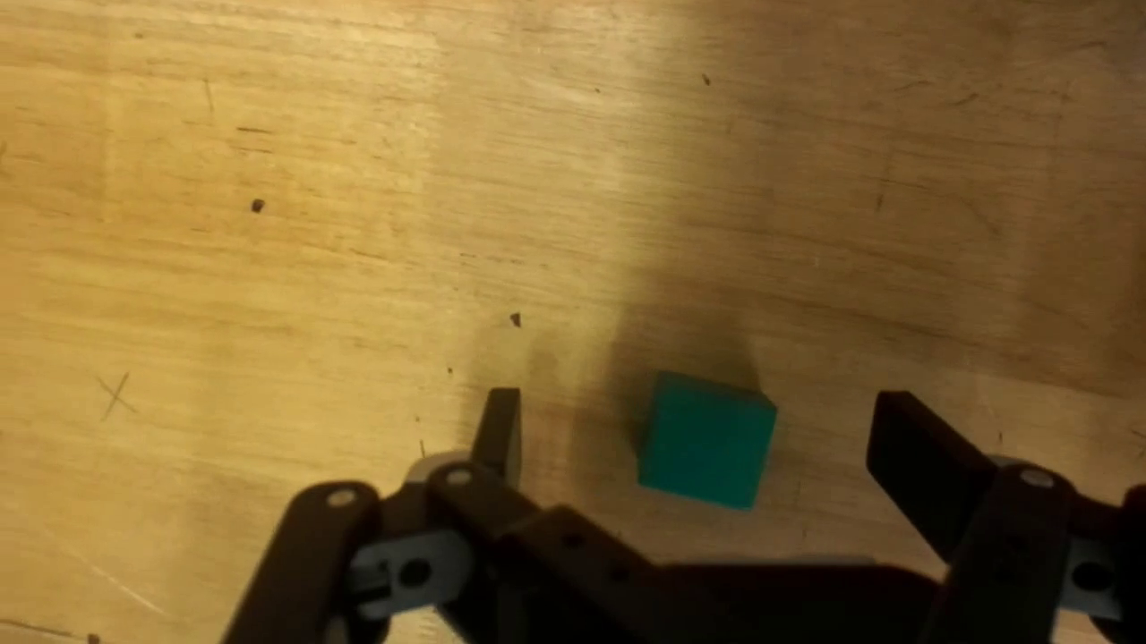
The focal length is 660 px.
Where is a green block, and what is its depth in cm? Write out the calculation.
Position in the image: (714, 419)
Endpoints: (648, 427), (765, 454)
Size in pixels = sqrt((765 - 648)**2 + (454 - 427)**2) = 120 px
True size ~ 3.4 cm
Depth = focal length * true size / size in pixels = 660 * 3.4 / 120 = 18.7 cm
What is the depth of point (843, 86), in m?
0.20
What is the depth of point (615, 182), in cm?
20.7
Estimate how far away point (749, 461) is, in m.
0.19
